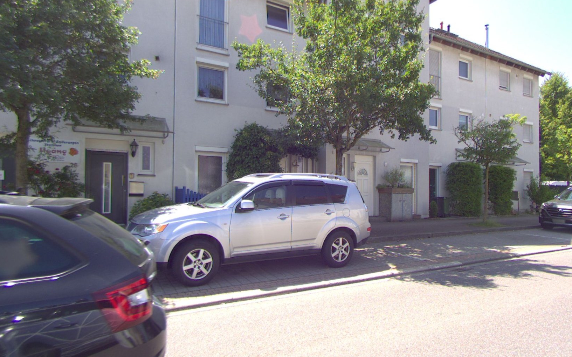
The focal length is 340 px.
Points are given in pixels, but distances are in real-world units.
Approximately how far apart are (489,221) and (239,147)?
375 inches

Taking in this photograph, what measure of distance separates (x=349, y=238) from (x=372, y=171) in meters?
7.63

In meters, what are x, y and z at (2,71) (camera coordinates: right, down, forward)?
(-3.97, -1.44, 5.05)

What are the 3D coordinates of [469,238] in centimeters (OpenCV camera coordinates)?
(528, 165, 966)

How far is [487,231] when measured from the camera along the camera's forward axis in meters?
11.2

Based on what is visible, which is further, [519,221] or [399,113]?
[519,221]

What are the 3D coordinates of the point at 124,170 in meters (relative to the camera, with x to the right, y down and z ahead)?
(-4.67, -0.22, 10.26)

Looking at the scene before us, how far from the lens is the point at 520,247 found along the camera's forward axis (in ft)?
27.6

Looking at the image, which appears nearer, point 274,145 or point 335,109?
point 335,109

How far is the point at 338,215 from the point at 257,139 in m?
5.12

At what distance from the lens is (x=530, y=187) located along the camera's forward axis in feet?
63.1

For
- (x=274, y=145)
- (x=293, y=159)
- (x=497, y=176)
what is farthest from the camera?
(x=497, y=176)

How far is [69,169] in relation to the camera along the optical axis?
9609 millimetres

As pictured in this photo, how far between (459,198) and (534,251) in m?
7.56

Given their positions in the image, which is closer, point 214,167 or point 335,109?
point 335,109

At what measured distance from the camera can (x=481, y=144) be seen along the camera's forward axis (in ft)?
41.8

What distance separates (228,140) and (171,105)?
2.05 metres

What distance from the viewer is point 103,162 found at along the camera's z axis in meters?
10.1

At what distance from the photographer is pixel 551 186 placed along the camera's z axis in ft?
73.1

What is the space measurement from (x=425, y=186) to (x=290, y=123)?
947cm

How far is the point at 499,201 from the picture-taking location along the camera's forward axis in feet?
54.8

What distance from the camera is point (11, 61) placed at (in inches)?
197

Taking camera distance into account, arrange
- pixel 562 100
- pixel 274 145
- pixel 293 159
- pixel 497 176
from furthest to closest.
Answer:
pixel 562 100, pixel 497 176, pixel 293 159, pixel 274 145
